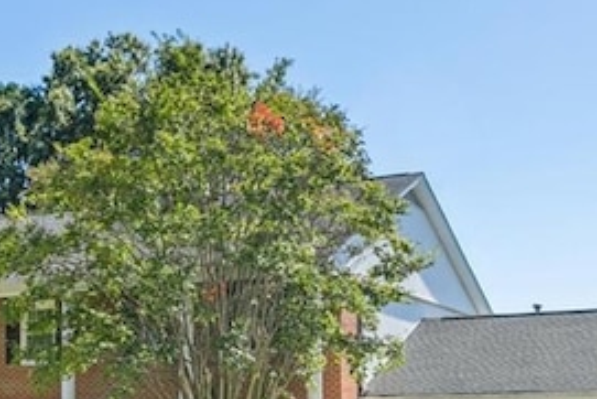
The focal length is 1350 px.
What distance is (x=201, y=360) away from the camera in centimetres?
2445

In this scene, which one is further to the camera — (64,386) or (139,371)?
(64,386)

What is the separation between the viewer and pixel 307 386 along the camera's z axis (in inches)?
1047

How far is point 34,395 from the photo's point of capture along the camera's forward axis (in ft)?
102

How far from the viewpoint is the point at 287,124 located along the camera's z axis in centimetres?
2399

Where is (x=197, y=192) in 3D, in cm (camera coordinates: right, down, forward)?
(-177, -11, 2366)

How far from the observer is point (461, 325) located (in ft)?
106

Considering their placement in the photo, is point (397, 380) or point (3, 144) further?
point (3, 144)

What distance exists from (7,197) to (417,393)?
32067 millimetres

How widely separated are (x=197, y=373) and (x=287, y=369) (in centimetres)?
167

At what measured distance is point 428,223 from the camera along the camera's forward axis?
111 ft

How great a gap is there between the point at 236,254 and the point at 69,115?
3229 cm

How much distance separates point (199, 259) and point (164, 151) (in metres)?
2.24

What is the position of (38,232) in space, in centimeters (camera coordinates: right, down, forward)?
(-465, 59, 2407)

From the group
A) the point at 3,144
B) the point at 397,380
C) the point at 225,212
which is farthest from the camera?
the point at 3,144

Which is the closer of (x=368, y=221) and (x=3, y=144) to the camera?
(x=368, y=221)

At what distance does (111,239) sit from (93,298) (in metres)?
1.38

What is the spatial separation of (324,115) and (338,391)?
22.4 ft

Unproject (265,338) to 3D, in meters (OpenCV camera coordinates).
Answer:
(-0.59, 2.48, 24.05)

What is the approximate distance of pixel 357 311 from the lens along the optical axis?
23.9 metres

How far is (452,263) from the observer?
118ft

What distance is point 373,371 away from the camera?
1108 inches

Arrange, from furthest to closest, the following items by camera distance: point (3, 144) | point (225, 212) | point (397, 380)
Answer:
point (3, 144)
point (397, 380)
point (225, 212)
